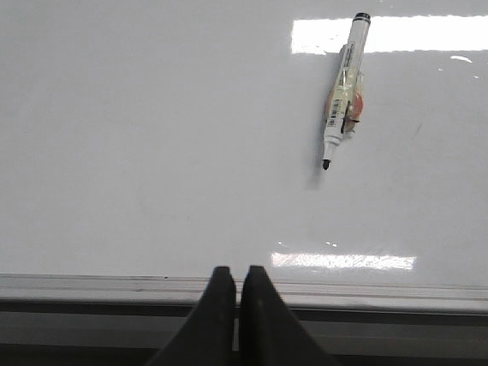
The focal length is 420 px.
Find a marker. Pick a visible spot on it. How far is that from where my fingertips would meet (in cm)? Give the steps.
Where the fingertips would meet: pixel (237, 296), depth ≈ 11.6 cm
Marker: pixel (344, 107), depth ≈ 33.6 cm
Ahead = object depth - fingertip depth = 33.6 - 11.6 = 22.0 cm
Right of the fingertips ≈ 8.4 cm
Down from the fingertips ≈ -8.8 cm
Distance = √(ahead² + right² + down²) = √(22.0² + 8.4² + (-8.8)²) = 25.1 cm
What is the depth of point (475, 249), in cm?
32.8
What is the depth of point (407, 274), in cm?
32.4
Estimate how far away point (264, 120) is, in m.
0.358
